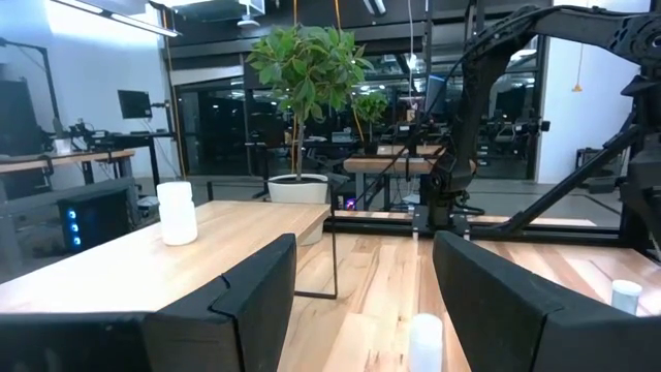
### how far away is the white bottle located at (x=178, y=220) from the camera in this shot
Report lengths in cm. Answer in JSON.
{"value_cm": 33.1}

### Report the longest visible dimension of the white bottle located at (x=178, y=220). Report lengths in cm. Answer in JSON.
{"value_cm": 6.2}

